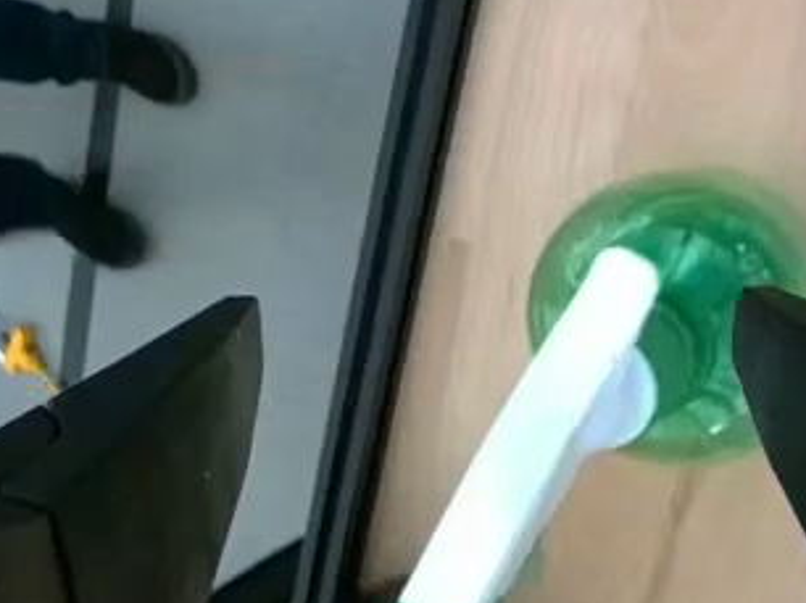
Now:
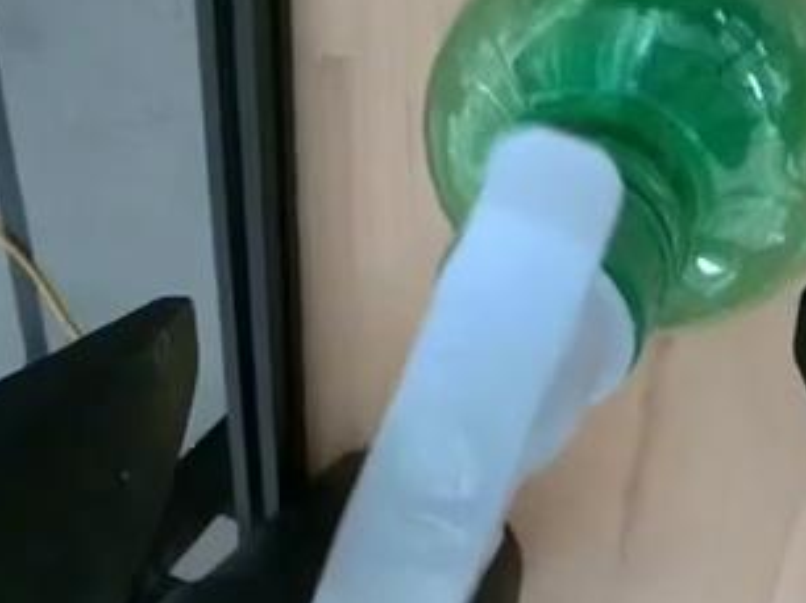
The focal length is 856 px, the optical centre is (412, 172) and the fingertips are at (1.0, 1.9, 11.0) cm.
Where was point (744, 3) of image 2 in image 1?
[754, 243]
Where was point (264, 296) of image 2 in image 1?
[366, 420]
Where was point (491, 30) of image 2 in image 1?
[583, 235]
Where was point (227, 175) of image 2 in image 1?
[367, 298]
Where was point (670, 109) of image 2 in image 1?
[701, 298]
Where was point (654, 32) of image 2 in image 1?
[696, 249]
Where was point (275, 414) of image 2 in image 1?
[346, 533]
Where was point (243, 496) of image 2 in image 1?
[301, 595]
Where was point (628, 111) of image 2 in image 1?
[674, 291]
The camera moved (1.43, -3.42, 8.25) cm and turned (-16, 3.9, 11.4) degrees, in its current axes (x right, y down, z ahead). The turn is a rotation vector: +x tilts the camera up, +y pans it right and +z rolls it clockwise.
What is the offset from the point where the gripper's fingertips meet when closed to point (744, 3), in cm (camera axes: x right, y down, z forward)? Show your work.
Same point in image 1: (754, 243)
Lens distortion: small
Corrected for the turn = (754, 243) rotated by (16, -3.9, -11.4) degrees = (680, -60)
Disparity in x = 680 - 744 = -64 px
Pixels from centre = 680 - 412 = 268 px
Depth = (focal length * move right - pixels from centre * move ahead) / disparity = (856 * 1.43 - 268 * 8.25) / (-64) = (1224.08 - 2211) / (-64) = -986.92 / (-64) = 15.4 cm
Right of the camera = (x - centre x) * depth / focal length = (744 - 412) * 15.4 / 856 = 6.0 cm
Down from the camera = (y - centre y) * depth / focal length = (3 - 172) * 15.4 / 856 = -3.0 cm
Offset = (right, down, depth) - fingertips = (6.0, -3.0, 15.4) - (1.0, 1.9, 11.0) = (5.0, -4.9, 4.4) cm
Would the fingertips close on that exact spot? no
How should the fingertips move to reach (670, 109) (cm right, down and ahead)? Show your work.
Same point in image 1: (701, 298)
Lens distortion: small
Corrected for the turn = (701, 298) rotated by (16, -3.9, -11.4) degrees = (634, 5)
Disparity in y = 5 - 109 = -104 px
Pixels from centre = 5 - 172 = -167 px
Depth = (focal length * move down - pixels from centre * move ahead) / disparity = (856 * (-3.42) - (-167) * 8.25) / (-104) = (-2927.52 - (-1377.75)) / (-104) = -1549.77 / (-104) = 14.9 cm
Right of the camera = (x - centre x) * depth / focal length = (670 - 412) * 14.9 / 856 = 4.5 cm
Down from the camera = (y - centre y) * depth / focal length = (109 - 172) * 14.9 / 856 = -1.1 cm
Offset = (right, down, depth) - fingertips = (4.5, -1.1, 14.9) - (1.0, 1.9, 11.0) = (3.5, -3.0, 3.9) cm
Would the fingertips close on that exact spot? no
